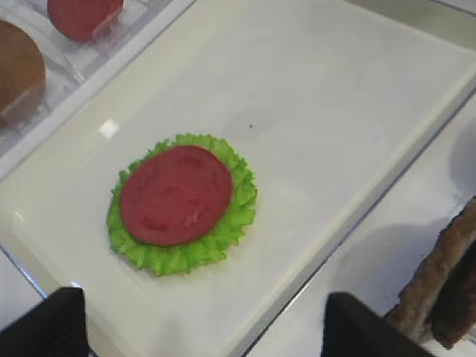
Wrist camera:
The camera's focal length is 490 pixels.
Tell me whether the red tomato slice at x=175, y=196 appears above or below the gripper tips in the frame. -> In the frame, the red tomato slice at x=175, y=196 is above the gripper tips.
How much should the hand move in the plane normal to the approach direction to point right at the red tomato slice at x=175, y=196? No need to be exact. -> Move 24 mm left and 50 mm down.
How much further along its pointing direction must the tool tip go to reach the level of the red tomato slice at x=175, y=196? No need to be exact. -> Approx. 227 mm.
